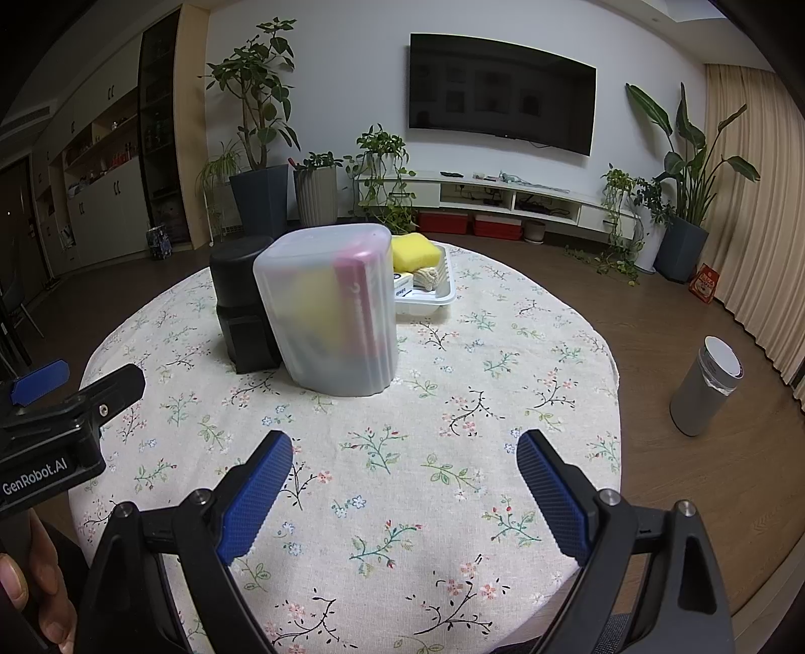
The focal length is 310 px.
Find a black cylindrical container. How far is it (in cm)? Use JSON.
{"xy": [250, 339], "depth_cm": 26.3}
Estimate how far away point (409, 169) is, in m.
1.824
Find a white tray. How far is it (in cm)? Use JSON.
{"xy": [420, 303], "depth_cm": 32.7}
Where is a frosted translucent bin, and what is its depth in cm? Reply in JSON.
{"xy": [325, 282], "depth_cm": 20.2}
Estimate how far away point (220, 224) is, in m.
2.036
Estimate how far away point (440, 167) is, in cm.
186.3
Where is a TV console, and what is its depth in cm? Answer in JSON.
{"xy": [568, 212], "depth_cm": 180.2}
